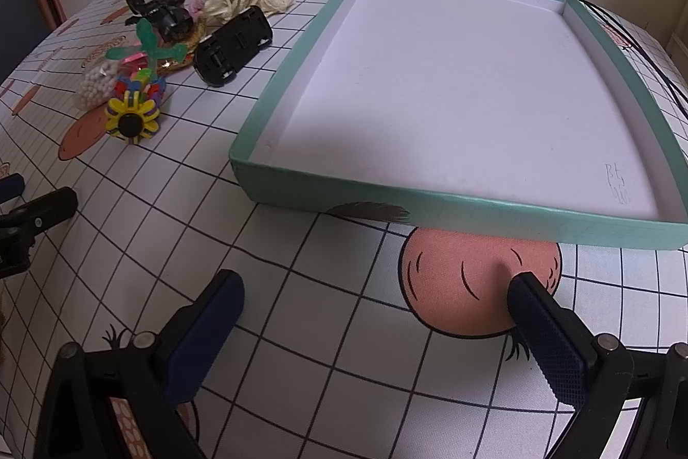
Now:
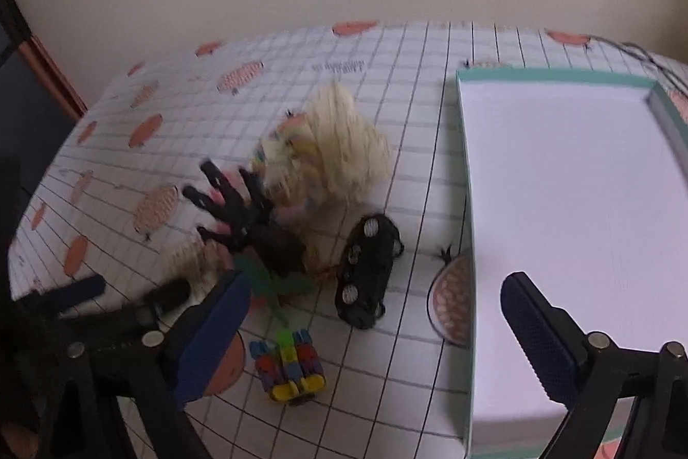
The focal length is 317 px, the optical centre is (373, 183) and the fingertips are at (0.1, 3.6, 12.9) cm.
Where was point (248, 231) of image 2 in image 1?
[154, 12]
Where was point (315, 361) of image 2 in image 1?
[157, 95]
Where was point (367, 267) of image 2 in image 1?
[231, 38]
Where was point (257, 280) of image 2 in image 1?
[147, 45]
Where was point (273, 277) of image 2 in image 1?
[159, 43]
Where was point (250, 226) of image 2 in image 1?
[158, 9]
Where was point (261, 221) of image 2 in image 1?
[168, 6]
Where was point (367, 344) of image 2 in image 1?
[209, 101]
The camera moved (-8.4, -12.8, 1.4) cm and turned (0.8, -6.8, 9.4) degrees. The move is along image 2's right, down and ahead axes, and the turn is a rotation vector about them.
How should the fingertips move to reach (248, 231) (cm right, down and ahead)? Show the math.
In image 1: (154, 12)
Lens distortion: too large to triangulate
Depth by eye ≈ 17.9 cm
Right of the camera ≈ -7.6 cm
Down from the camera ≈ 2.9 cm
Offset = (right, down, depth) − fingertips = (-7.6, 2.9, 17.9) − (0.1, 3.6, 12.9) = (-7.7, -0.7, 5.0) cm
Would the fingertips close on that exact spot? no
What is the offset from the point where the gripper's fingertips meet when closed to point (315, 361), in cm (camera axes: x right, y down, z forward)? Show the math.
In image 1: (157, 95)
Lens distortion: too large to triangulate
Depth by eye ≈ 15.8 cm
Right of the camera ≈ -3.3 cm
Down from the camera ≈ 10.2 cm
Offset = (right, down, depth) − fingertips = (-3.3, 10.2, 15.8) − (0.1, 3.6, 12.9) = (-3.4, 6.6, 2.9) cm
Would the fingertips close on that exact spot? no
